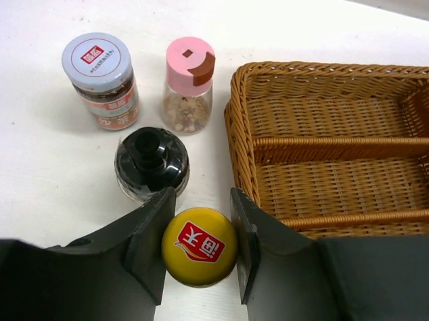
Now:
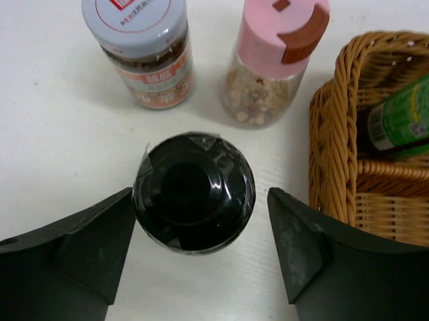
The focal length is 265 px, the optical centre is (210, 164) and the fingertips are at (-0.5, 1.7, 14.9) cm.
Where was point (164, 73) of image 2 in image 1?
[120, 101]
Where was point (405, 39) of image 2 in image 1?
[269, 65]
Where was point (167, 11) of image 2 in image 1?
[119, 62]
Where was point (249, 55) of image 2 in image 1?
[174, 84]
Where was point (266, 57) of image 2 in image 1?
[184, 83]
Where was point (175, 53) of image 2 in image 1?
[127, 87]
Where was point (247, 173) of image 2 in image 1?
[185, 154]
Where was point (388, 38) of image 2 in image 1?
[258, 65]
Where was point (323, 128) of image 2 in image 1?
[232, 125]
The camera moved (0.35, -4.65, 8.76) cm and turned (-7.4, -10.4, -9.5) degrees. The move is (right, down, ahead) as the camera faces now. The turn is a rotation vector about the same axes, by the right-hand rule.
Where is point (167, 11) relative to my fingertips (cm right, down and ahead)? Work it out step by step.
Match in image 1: (119, 62)
Lens distortion: small
Without the rotation = (119, 62) rotated by (7.4, 10.4, 9.5) degrees = (187, 15)
Shift in x = 187 - 167 = 20 px
Pixels from centre = 187 - 210 = -23 px
Depth = (focal length * move right - pixels from centre * move ahead) / shift = (265 * 0.35 - (-23) * 8.76) / 20 = (92.75 - (-201.48)) / 20 = 294.23 / 20 = 14.7 cm
Right of the camera = (x - centre x) * depth / focal length = (167 - 210) * 14.7 / 265 = -2.4 cm
Down from the camera = (y - centre y) * depth / focal length = (11 - 164) * 14.7 / 265 = -8.5 cm
Offset = (right, down, depth) - fingertips = (-2.4, -8.5, 14.7) - (-0.5, 1.7, 14.9) = (-1.9, -10.2, -0.2) cm
Between the fingers? no
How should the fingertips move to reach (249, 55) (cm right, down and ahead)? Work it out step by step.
Match in image 1: (174, 84)
Lens distortion: small, but the point shifts too little to triangulate reliably
Depth: about 15.4 cm
Right of the camera = (x - centre x) * depth / focal length = (249 - 210) * 15.4 / 265 = 2.3 cm
Down from the camera = (y - centre y) * depth / focal length = (55 - 164) * 15.4 / 265 = -6.3 cm
Offset = (right, down, depth) - fingertips = (2.3, -6.3, 15.4) - (-0.5, 1.7, 14.9) = (2.8, -8.0, 0.5) cm
Between the fingers? no
